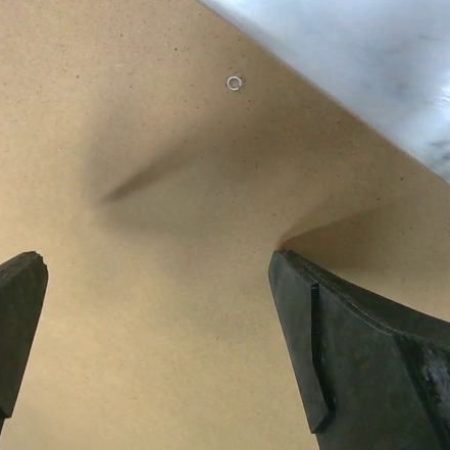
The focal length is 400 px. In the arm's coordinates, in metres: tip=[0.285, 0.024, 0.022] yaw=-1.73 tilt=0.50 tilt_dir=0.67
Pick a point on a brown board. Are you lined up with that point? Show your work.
Brown board: pixel (109, 158)
Spot straight below the gripper: (173, 239)
Error right in the image ≈ -0.026 m
Error up in the image ≈ 0.031 m
Image right, in the arm's axes = (cos(yaw), sin(yaw)) = (cos(-1.73), sin(-1.73)) = (-0.159, -0.987)
Image up, in the arm's axes = (-sin(yaw), cos(yaw)) = (0.987, -0.159)
Move = error right × image right + error up × image up = -0.026 × (-0.159, -0.987) + 0.031 × (0.987, -0.159) = (0.035, 0.021) m
Goal = tip + move = (0.285, 0.024) + (0.035, 0.021) = (0.320, 0.045) m
Length of the move = √(0.035² + 0.021²) = 0.041 m
Lined up (within 0.02 m)? 0.041 ≥ 0.02, so no
